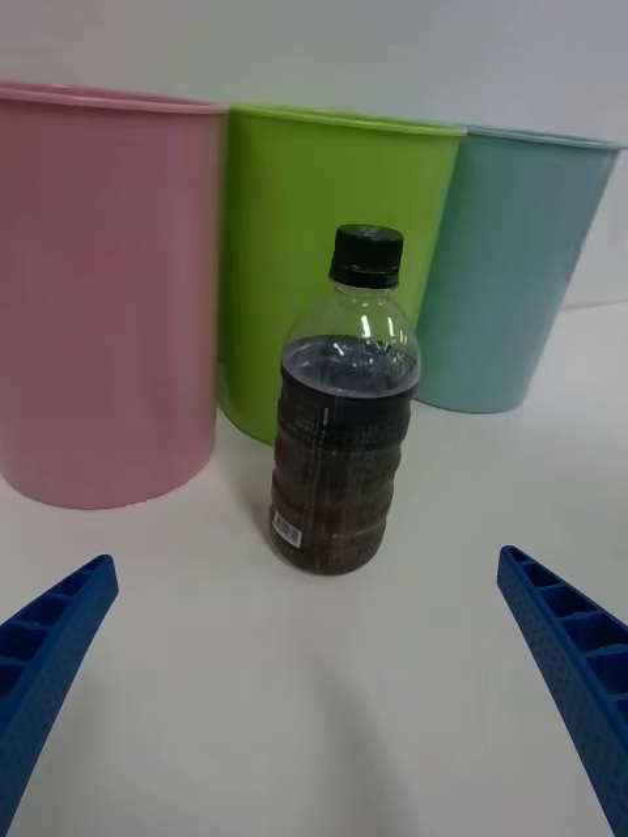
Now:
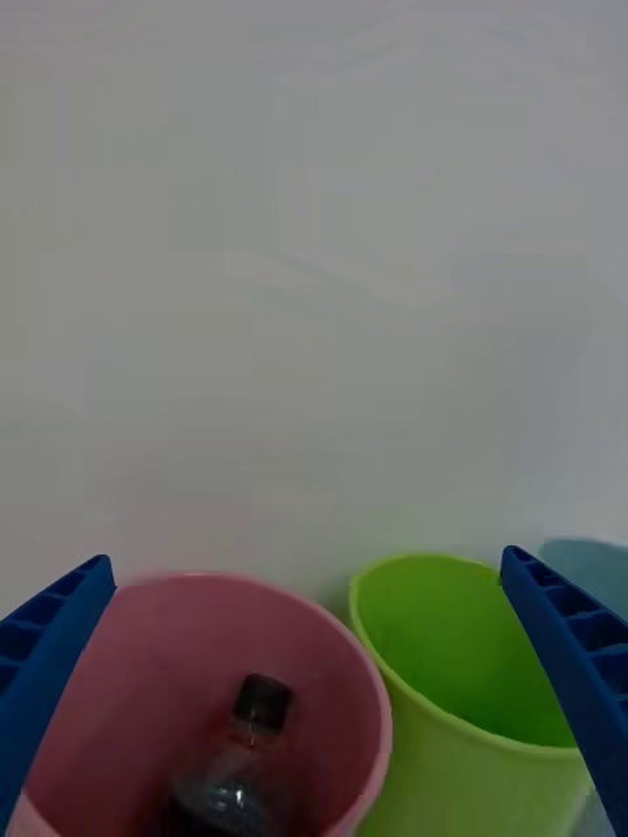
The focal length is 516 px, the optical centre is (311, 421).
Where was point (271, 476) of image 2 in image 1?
out of view
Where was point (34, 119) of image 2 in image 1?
out of view
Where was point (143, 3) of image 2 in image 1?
out of view
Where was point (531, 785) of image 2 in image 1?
[364, 170]
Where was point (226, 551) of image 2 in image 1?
[109, 88]
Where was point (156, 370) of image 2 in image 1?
out of view
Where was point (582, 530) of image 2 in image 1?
[484, 125]
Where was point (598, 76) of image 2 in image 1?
out of view
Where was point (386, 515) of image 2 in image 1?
[269, 70]
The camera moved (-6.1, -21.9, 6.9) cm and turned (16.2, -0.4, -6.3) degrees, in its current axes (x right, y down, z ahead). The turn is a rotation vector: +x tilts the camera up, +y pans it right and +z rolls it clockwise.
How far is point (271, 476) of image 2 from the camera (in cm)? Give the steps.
In image 1: out of view, so can't triangulate
Depth by eye ~ 32.8 cm
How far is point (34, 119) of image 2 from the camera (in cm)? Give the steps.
In image 1: out of view, so can't triangulate
Depth by eye ~ 24.4 cm
